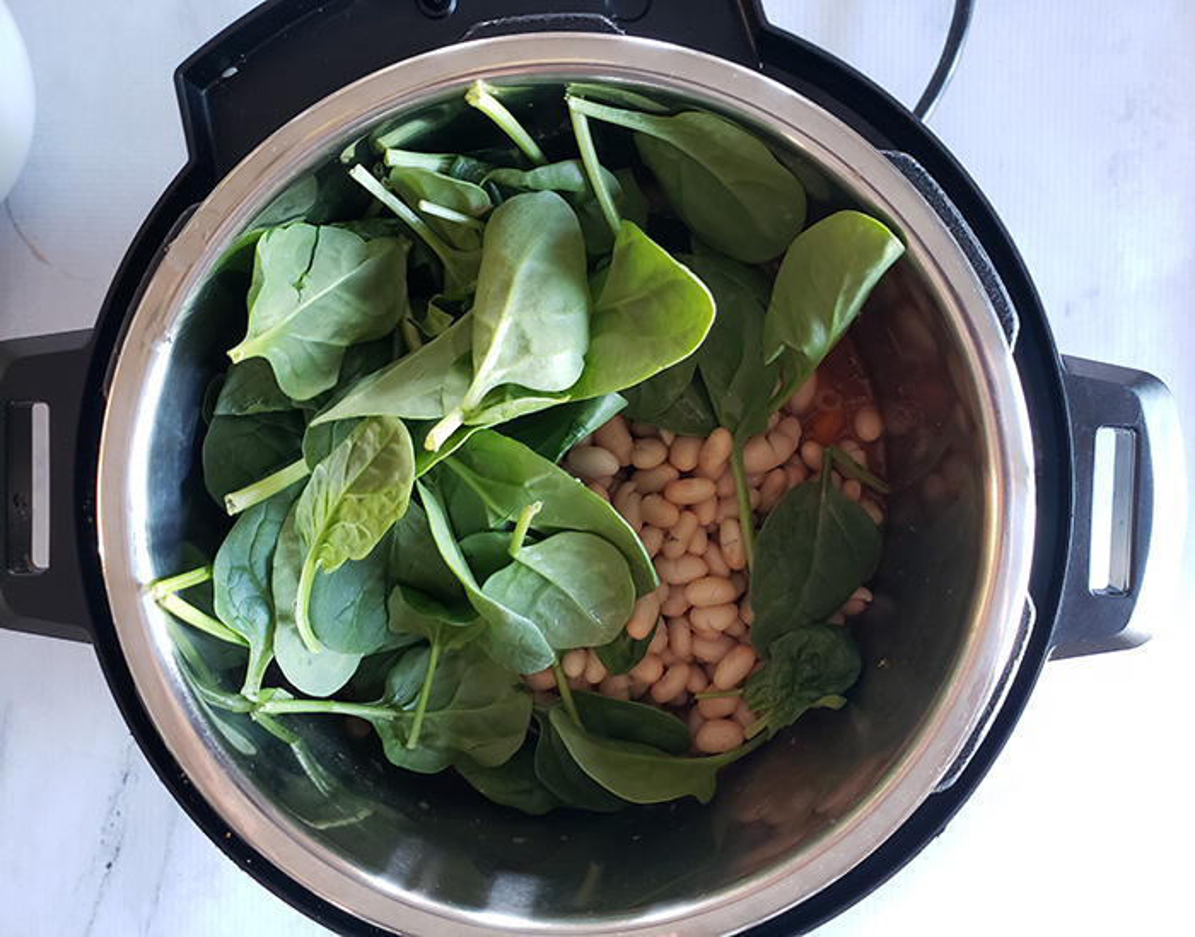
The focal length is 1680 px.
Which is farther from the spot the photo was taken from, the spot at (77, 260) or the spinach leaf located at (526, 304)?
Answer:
the spot at (77, 260)
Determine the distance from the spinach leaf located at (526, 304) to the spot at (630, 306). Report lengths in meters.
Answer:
0.029 m
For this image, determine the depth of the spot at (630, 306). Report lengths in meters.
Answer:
0.461 m
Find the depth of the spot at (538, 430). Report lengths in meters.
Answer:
0.496 m
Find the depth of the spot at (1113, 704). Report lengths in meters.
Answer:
0.592 m
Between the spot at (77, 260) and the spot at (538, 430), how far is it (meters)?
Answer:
0.195 m
